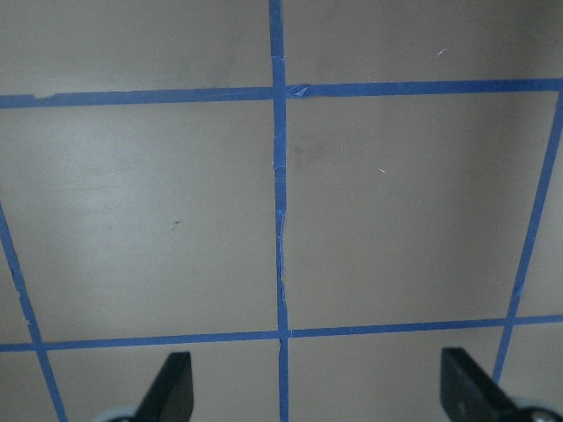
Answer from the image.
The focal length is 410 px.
The spot at pixel x=329, y=96 lies at roughly 32.3 cm from the camera.
The image puts the spot at pixel x=508, y=338 at a depth of 42.8 cm.
The depth of the spot at pixel x=451, y=85 is 32.5 cm.
Out of the spot at pixel x=444, y=220 and the spot at pixel x=376, y=370, closest to the camera is the spot at pixel x=444, y=220.
The image puts the spot at pixel x=290, y=113 at a depth of 32.7 cm.
In this image, the depth of the spot at pixel x=207, y=145 is roughly 33.3 cm.
